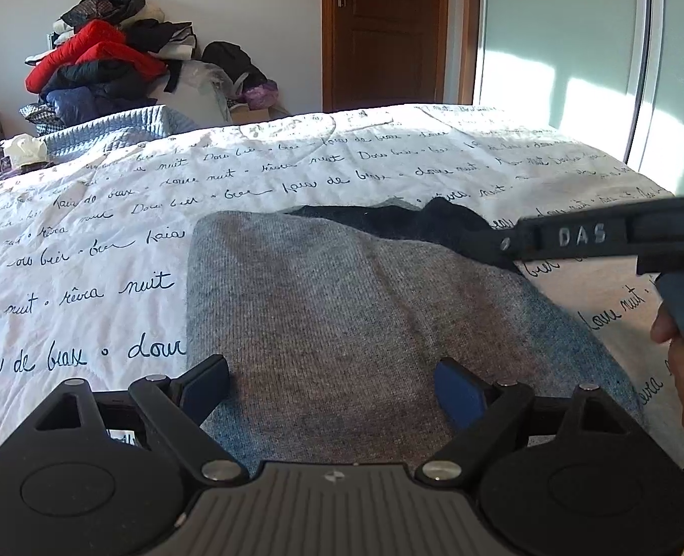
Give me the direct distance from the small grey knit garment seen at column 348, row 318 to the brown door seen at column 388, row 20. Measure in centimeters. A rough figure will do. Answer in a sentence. A straight line from the small grey knit garment seen at column 348, row 318 to the brown door seen at column 388, row 20 would be 256 centimeters long.
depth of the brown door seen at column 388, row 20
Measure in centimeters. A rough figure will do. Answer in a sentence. Seen from the camera, the brown door seen at column 388, row 20 lies at a depth of 205 centimeters.
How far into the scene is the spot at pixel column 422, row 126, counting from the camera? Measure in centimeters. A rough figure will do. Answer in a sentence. The depth of the spot at pixel column 422, row 126 is 57 centimeters.
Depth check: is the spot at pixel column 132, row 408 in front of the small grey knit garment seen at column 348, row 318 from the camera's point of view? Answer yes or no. yes
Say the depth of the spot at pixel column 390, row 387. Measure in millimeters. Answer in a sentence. The spot at pixel column 390, row 387 sits 154 millimeters from the camera.
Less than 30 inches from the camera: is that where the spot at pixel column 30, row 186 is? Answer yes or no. yes
